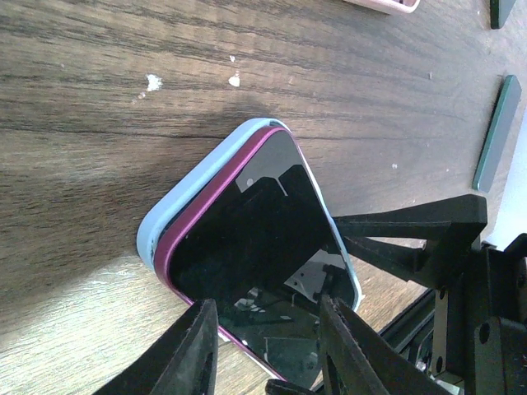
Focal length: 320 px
Give the two-axis move, ignoring depth, that centers the gripper on the phone near (255,246). Answer in a sentence.
It needs 0.2 inches to the left and 0.2 inches up.
Along the approach axis only, how far from the fingertips to the phone near (255,246)? Tell me briefly.
Close to 1.2 inches.
